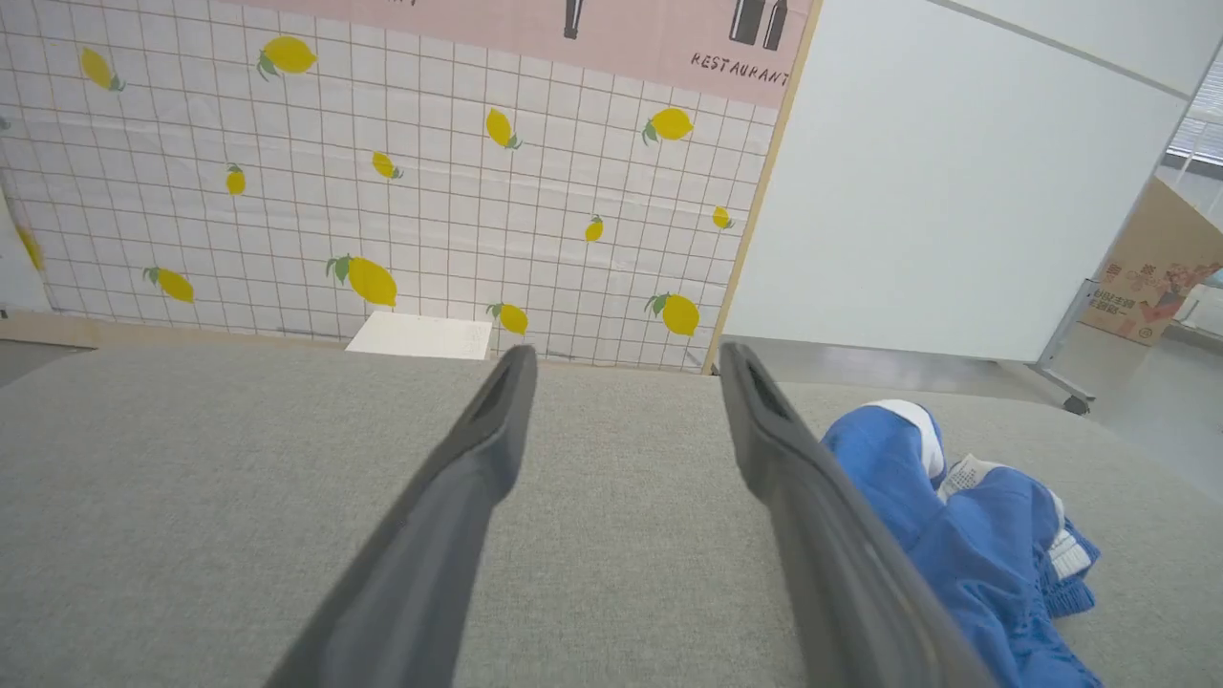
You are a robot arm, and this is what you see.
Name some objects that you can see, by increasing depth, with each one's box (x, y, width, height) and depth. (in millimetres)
blue cloth: [823, 404, 279, 283], 207 mm
white partition board: [724, 0, 462, 361], 1065 mm

